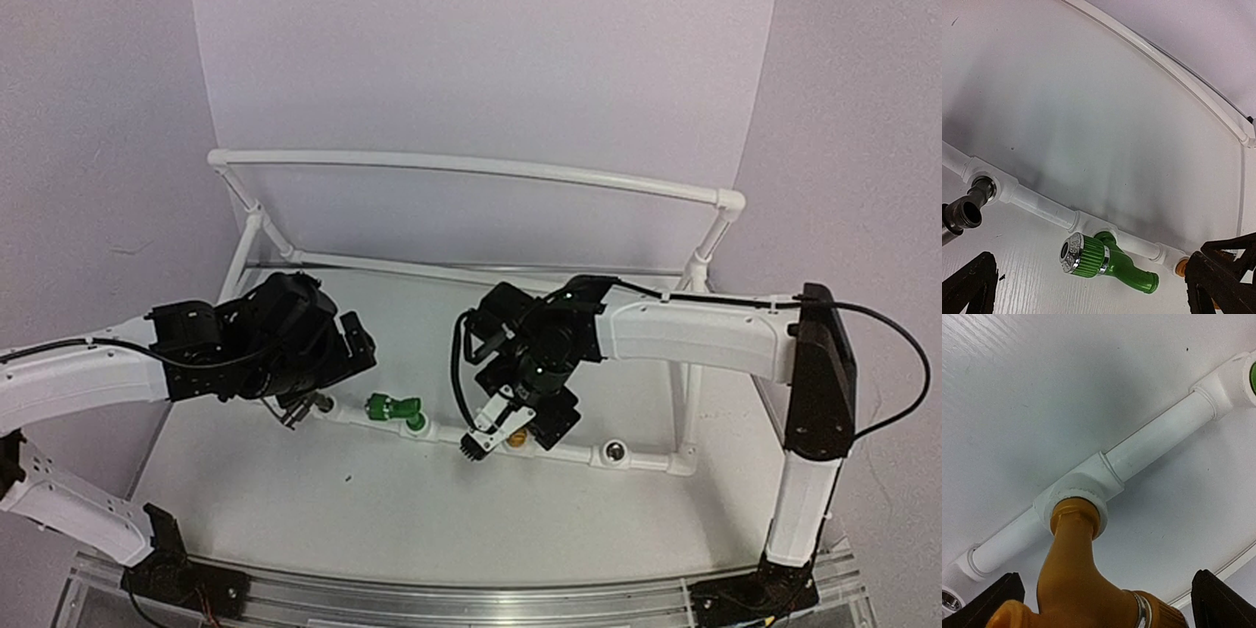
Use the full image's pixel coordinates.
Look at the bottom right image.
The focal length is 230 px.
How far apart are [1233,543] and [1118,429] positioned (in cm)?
35.1

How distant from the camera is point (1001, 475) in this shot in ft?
0.533

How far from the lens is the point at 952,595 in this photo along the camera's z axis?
150 mm

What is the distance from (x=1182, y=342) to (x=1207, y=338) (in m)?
0.027

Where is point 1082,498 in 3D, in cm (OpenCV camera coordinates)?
(-1.0, 1.6, 13.5)

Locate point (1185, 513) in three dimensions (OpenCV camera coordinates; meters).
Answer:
(0.103, 0.051, 0.254)

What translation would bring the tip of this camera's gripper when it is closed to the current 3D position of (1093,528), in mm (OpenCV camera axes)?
(-8, -18, 34)

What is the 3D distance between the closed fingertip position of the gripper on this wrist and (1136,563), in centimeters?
20.7

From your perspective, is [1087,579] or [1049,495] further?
[1049,495]

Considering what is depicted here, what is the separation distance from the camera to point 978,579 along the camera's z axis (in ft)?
0.577

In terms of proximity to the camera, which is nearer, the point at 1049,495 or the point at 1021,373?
the point at 1021,373

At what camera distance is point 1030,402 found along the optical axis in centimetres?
14.1

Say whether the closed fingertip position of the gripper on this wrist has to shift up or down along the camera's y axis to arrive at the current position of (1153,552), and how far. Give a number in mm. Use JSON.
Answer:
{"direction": "down", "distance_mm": 57}

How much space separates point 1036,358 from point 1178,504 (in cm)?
20.2

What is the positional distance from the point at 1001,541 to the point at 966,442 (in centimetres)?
8.4

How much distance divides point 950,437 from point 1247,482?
339 mm

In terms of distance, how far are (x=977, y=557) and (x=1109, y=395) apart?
17.3 centimetres

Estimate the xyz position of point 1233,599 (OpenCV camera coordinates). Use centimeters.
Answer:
(4.9, 4.7, 6.3)

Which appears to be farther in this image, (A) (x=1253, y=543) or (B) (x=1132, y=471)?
(A) (x=1253, y=543)

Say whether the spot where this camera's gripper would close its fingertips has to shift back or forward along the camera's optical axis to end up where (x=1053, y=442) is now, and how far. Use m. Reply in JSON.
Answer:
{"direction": "forward", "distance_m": 0.067}

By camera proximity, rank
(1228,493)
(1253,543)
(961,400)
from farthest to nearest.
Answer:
(1253,543) → (1228,493) → (961,400)

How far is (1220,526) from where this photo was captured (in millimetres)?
303

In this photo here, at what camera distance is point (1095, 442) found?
170mm

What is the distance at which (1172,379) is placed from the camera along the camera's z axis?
0.520 ft

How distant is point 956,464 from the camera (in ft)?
0.481

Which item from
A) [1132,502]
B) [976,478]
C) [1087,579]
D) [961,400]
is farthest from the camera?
[1132,502]

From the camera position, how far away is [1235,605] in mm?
59
